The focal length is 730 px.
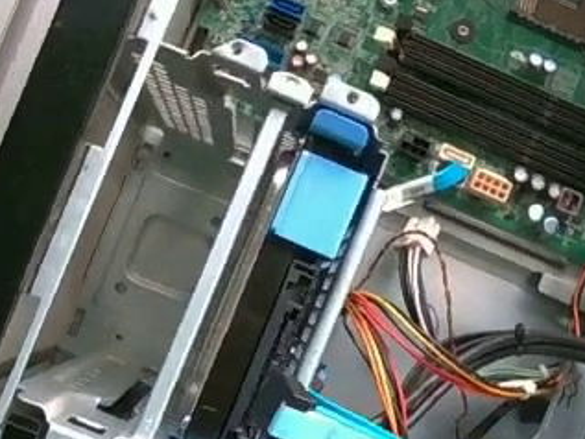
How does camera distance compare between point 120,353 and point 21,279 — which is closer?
point 21,279

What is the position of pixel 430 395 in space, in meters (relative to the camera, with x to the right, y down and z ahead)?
(0.060, 0.076, 0.311)

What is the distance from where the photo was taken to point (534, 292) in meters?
0.373

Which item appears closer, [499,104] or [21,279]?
[21,279]

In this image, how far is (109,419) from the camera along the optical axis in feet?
0.767

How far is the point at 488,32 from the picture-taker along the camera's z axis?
0.370m

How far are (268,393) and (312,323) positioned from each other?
0.176 feet

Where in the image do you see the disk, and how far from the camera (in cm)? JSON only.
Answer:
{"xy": [264, 321], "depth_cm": 21.6}

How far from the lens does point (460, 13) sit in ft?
1.215

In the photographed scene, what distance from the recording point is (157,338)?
1.182 feet

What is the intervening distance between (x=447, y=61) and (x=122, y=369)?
21.2 cm

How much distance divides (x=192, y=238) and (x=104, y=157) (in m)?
0.167

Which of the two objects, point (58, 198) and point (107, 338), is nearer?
point (58, 198)

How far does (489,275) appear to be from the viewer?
1.225 feet

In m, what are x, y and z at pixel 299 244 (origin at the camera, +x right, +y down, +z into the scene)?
(0.002, 0.008, 0.214)

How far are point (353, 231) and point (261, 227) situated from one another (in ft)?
0.093

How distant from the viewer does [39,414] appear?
0.205 meters

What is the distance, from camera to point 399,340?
295mm
